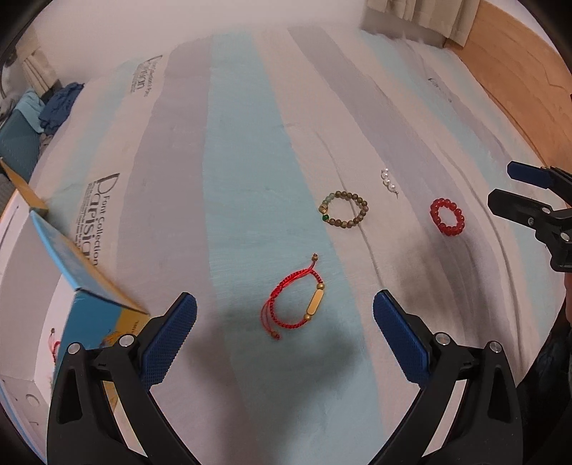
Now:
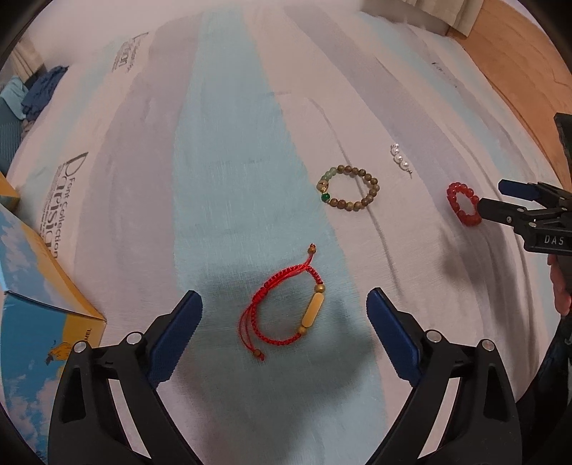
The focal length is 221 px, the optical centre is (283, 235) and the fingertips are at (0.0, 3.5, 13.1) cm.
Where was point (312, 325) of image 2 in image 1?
[315, 313]
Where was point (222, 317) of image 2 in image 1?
[247, 307]
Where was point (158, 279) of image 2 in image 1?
[196, 281]
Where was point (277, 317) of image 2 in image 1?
[290, 307]
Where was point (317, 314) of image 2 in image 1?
[318, 304]
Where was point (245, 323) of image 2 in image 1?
[265, 312]
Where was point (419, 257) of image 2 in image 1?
[401, 263]
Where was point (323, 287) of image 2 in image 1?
[323, 285]
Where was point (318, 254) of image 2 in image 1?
[319, 261]
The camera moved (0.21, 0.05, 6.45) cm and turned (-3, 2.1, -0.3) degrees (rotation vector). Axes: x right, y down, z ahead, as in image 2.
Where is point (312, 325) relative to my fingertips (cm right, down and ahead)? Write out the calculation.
Match in image 1: (315, 313)
Lens distortion: small
With the camera's turn undone = (315, 313) rotated by (3, -2.1, 0.3) degrees = (306, 300)
Disparity in y = 300 - 325 = -25 px
Pixels from centre = 300 - 235 = 65 px
Depth = (focal length * move down - pixels from centre * move ahead) / disparity = (221 * 0.05 - 65 * 6.45) / (-25) = (11.05 - 419.25) / (-25) = -408.2 / (-25) = 16.3 cm
Right of the camera ~ 2.2 cm
Down from the camera ~ 7.1 cm
Offset = (right, down, depth) - fingertips = (2.2, 7.1, 16.3) - (0.0, 3.5, 13.1) = (2.2, 3.6, 3.2) cm
Between the fingers? no
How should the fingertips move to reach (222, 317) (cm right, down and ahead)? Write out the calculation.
Match in image 1: (247, 307)
Lens distortion: small
With the camera's turn undone = (247, 307) rotated by (3, -2.1, 0.3) degrees = (239, 295)
Disparity in y = 295 - 317 = -22 px
Pixels from centre = 295 - 235 = 60 px
Depth = (focal length * move down - pixels from centre * move ahead) / disparity = (221 * 0.05 - 60 * 6.45) / (-22) = (11.05 - 387) / (-22) = -375.95 / (-22) = 17.1 cm
Right of the camera ~ -5.2 cm
Down from the camera ~ 6.9 cm
Offset = (right, down, depth) - fingertips = (-5.2, 6.9, 17.1) - (0.0, 3.5, 13.1) = (-5.2, 3.4, 4.0) cm
Between the fingers? no
